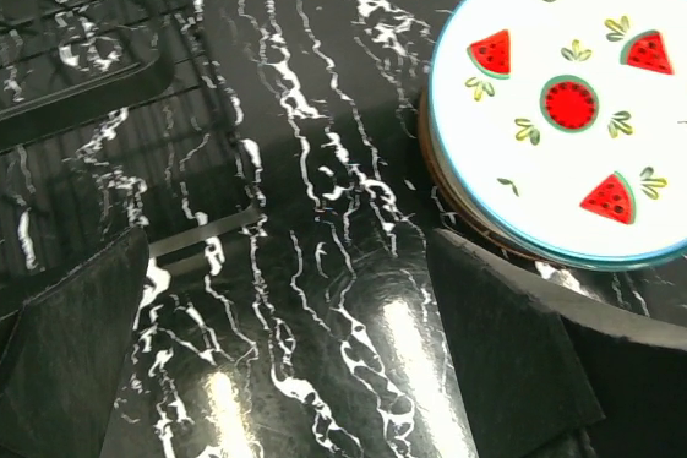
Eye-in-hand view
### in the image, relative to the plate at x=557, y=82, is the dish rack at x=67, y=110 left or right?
left

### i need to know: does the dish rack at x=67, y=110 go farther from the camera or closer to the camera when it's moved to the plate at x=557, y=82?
farther

